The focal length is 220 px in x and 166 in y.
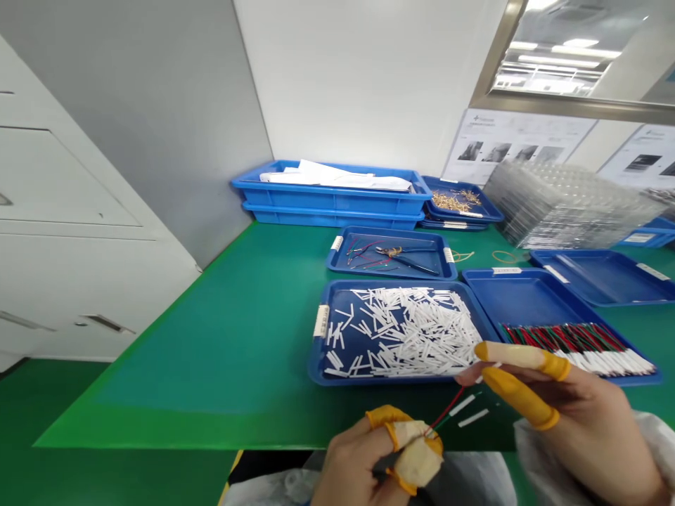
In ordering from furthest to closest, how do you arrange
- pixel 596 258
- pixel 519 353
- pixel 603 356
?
1. pixel 596 258
2. pixel 603 356
3. pixel 519 353

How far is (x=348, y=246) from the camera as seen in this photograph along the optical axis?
17.58 inches

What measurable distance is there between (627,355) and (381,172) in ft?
2.062

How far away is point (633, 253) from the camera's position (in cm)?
40.5

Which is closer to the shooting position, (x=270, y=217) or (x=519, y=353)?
(x=519, y=353)

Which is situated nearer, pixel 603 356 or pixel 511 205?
pixel 603 356

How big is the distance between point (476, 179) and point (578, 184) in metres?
0.225

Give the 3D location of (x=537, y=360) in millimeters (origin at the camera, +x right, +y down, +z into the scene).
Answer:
(128, 93, 125)

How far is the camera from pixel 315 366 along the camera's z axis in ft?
0.766

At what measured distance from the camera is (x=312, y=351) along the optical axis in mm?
246

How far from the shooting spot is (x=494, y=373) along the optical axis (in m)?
0.132

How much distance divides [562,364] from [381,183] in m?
0.517

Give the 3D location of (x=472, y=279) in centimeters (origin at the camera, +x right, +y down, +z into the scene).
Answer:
(22.4, 5.8, 33.8)

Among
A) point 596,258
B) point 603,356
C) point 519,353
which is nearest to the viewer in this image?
point 519,353

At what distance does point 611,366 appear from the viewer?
19.7 centimetres

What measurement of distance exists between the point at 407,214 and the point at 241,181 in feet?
1.039

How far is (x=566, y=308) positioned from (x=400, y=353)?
0.289 metres

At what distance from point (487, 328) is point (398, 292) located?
130 millimetres

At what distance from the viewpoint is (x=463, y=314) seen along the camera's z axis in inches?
11.35

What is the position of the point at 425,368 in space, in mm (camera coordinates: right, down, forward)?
(97, 170, 236)

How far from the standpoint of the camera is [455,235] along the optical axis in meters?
0.493

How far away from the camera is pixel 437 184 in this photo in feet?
1.775
